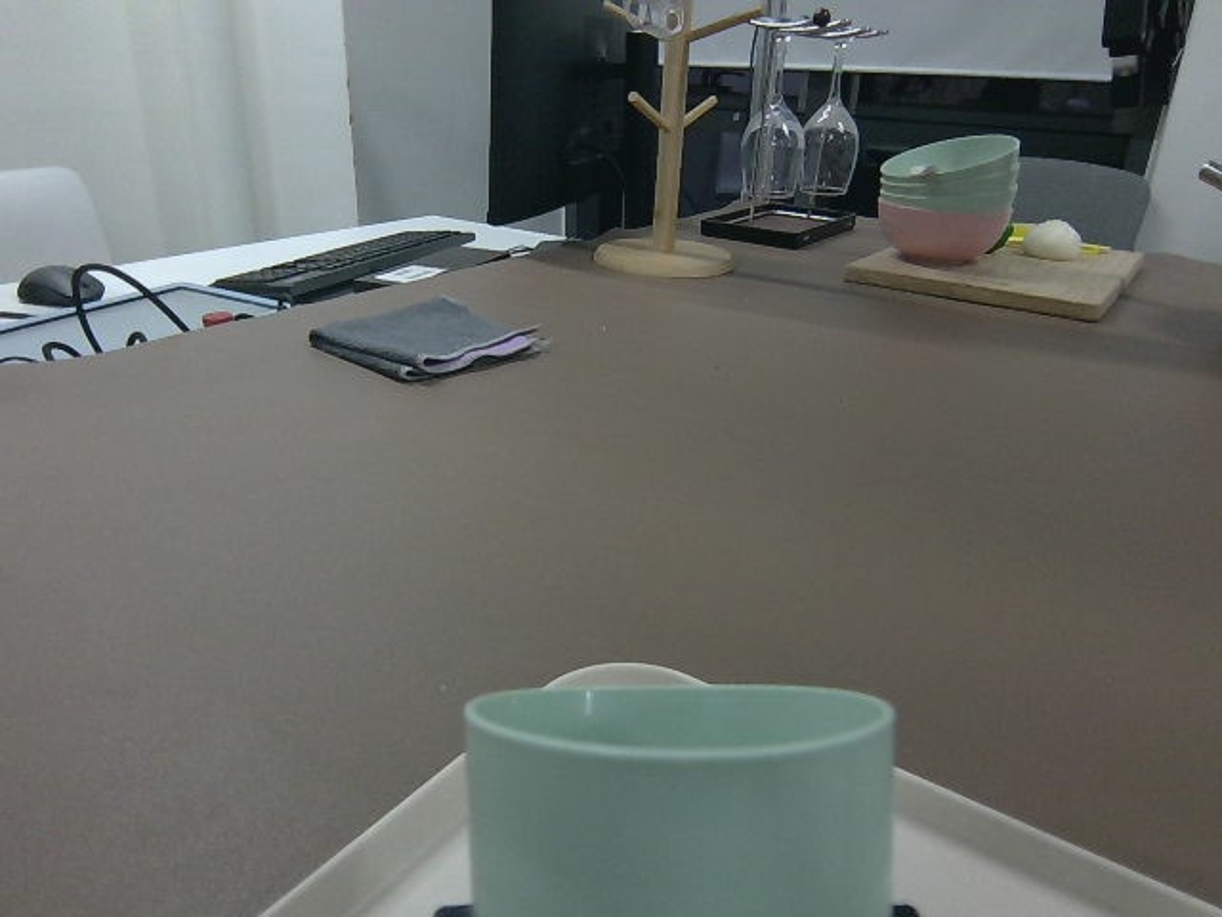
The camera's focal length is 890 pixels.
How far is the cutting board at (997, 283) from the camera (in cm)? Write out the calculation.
Real size ≈ 26.1 cm
Edges: (850, 281), (1125, 285)
Size in the image = √((1125 − 850)² + (285 − 281)²) = 275 px
Depth = focal length × real size ÷ size in the image = 890 × 26.1 ÷ 275 = 84.5 cm
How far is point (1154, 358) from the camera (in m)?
0.69
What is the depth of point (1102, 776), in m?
0.27
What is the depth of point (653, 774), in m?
0.13
